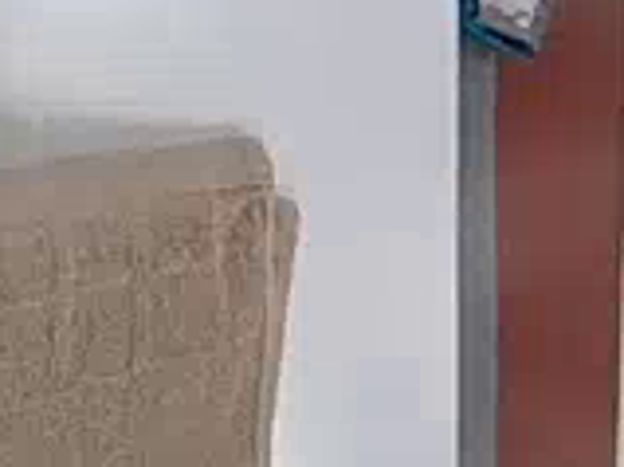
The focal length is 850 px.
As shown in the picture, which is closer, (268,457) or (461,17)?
(268,457)

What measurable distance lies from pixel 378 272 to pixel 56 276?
162 mm

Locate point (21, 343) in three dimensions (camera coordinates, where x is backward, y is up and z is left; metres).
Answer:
(-0.245, -0.031, 0.083)

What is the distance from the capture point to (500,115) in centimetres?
210.4

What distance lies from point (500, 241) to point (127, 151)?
1981 millimetres

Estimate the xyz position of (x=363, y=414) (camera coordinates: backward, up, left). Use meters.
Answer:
(-0.377, -0.079, -0.022)

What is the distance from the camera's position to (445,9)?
0.39 meters

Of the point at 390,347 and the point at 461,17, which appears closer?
the point at 390,347

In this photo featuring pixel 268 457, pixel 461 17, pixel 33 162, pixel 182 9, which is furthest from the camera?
pixel 461 17

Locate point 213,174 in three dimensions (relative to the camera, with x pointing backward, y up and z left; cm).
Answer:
(-29.1, 2.0, 3.4)

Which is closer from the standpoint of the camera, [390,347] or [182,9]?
[182,9]

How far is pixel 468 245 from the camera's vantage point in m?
2.05

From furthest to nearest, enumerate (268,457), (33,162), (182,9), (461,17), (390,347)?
(461,17) → (390,347) → (268,457) → (182,9) → (33,162)

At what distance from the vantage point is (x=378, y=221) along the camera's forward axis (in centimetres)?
37.0

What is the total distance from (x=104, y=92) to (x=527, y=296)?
2175 millimetres

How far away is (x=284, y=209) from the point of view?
318mm

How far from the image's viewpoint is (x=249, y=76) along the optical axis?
0.999ft

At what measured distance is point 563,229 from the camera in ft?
8.05

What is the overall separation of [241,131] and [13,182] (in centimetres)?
9.3

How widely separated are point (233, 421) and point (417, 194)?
141mm

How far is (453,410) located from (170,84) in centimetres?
23.8

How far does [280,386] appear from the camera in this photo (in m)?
0.34

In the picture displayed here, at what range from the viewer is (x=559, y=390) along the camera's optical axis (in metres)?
2.56
